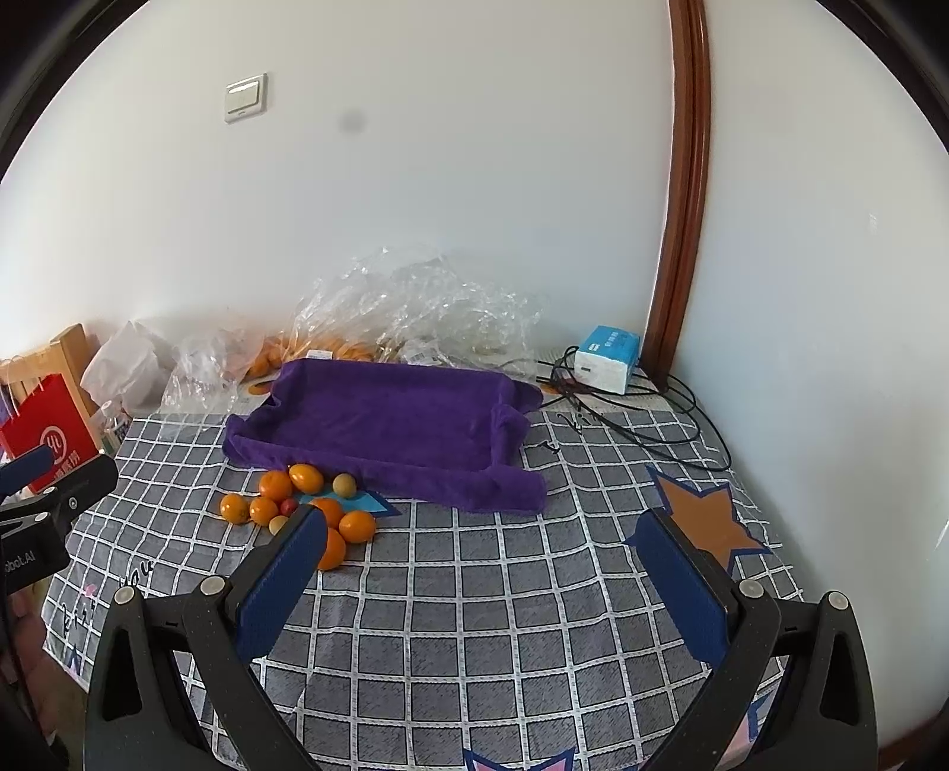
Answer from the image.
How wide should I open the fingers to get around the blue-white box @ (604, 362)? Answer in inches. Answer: About 3.6 inches.
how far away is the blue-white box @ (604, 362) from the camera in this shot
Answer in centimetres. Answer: About 54.4 centimetres.
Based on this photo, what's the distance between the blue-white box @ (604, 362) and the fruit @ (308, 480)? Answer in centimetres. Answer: About 44.6 centimetres.
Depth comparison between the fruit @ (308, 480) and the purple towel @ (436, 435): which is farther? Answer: The purple towel.
